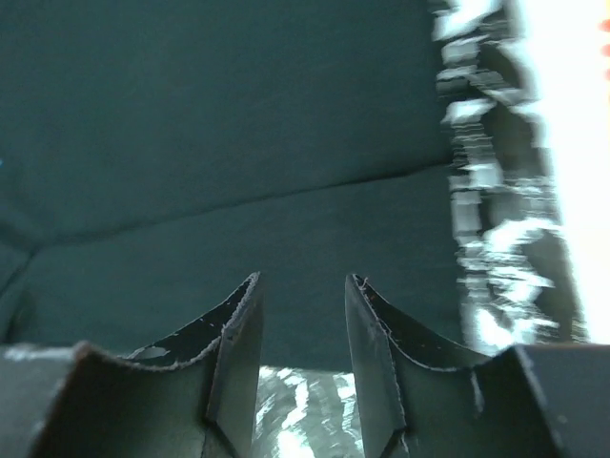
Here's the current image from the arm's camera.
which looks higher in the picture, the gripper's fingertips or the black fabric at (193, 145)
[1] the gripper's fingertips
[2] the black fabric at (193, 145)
[2]
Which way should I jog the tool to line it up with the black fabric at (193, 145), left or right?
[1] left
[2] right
[1]
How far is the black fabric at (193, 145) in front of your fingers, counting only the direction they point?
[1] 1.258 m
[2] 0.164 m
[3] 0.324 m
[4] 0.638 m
[2]
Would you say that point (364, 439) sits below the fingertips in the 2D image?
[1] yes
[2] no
[1]
